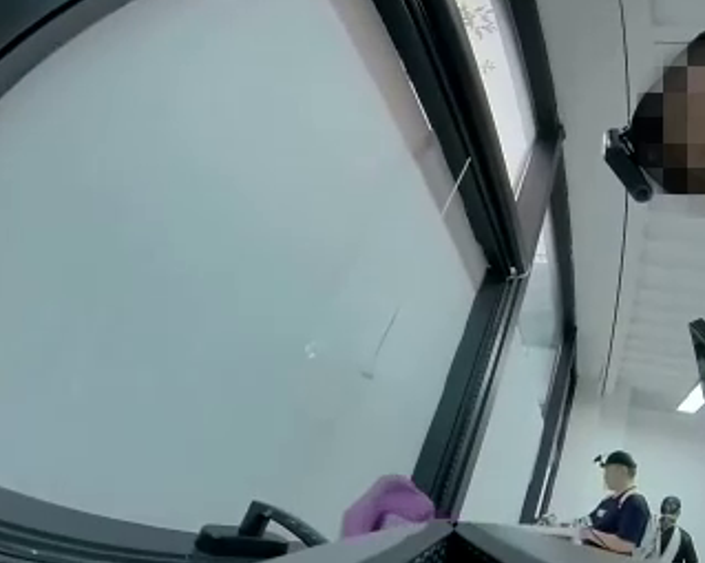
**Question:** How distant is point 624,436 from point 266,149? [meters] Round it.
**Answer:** approximately 4.13 m

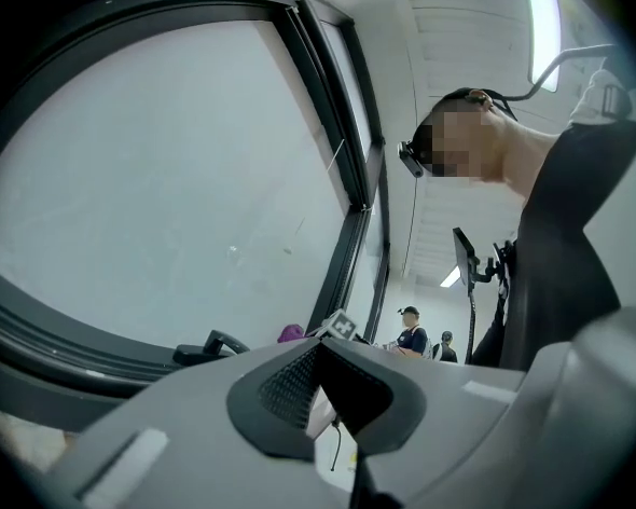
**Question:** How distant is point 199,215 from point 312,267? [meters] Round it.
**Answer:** approximately 0.41 m

